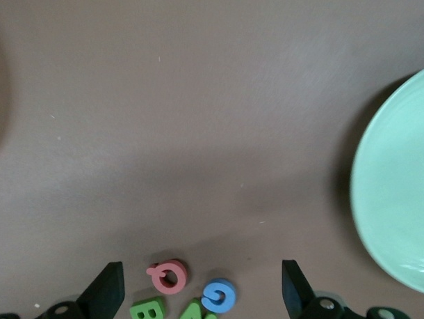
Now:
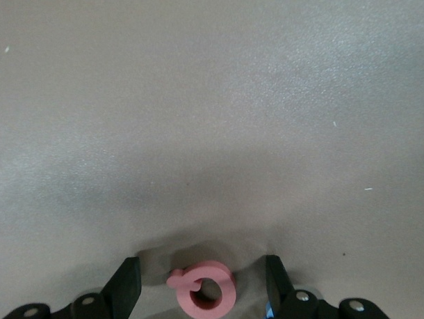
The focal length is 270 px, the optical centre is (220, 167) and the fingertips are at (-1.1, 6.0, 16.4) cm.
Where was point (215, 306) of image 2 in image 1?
[174, 286]
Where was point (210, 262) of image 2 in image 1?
[171, 260]
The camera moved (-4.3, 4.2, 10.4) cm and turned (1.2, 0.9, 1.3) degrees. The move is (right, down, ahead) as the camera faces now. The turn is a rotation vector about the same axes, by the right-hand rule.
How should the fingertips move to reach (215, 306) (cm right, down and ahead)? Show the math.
Same point in image 1: (174, 286)
Lens distortion: small
Without the rotation = (174, 286) rotated by (-1.2, -0.9, -1.3) degrees = (172, 294)
Parallax in x = 172 - 215 = -43 px
Pixels from centre = 172 - 220 = -48 px
Depth = (focal length * move right - pixels from centre * move ahead) / parallax = (270 * (-4.3) - (-48) * 10.4) / (-43) = (-1161 - (-499.2)) / (-43) = -661.8 / (-43) = 15.4 cm
Right of the camera = (x - centre x) * depth / focal length = (215 - 220) * 15.4 / 270 = -0.3 cm
Down from the camera = (y - centre y) * depth / focal length = (306 - 167) * 15.4 / 270 = 7.9 cm
Offset = (right, down, depth) - fingertips = (-0.3, 7.9, 15.4) - (-1.1, 6.0, 16.4) = (0.8, 1.9, -1.0) cm
Would the fingertips close on that exact spot? no
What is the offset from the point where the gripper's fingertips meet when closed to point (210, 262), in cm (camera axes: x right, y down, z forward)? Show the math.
Same point in image 1: (171, 260)
Lens distortion: small
Without the rotation = (171, 260) rotated by (-1.2, -0.9, -1.3) degrees = (168, 268)
Parallax in x = 168 - 210 = -42 px
Pixels from centre = 168 - 220 = -52 px
Depth = (focal length * move right - pixels from centre * move ahead) / parallax = (270 * (-4.3) - (-52) * 10.4) / (-42) = (-1161 - (-540.8)) / (-42) = -620.2 / (-42) = 14.8 cm
Right of the camera = (x - centre x) * depth / focal length = (210 - 220) * 14.8 / 270 = -0.5 cm
Down from the camera = (y - centre y) * depth / focal length = (262 - 167) * 14.8 / 270 = 5.2 cm
Offset = (right, down, depth) - fingertips = (-0.5, 5.2, 14.8) - (-1.1, 6.0, 16.4) = (0.6, -0.8, -1.6) cm
Would the fingertips close on that exact spot? yes
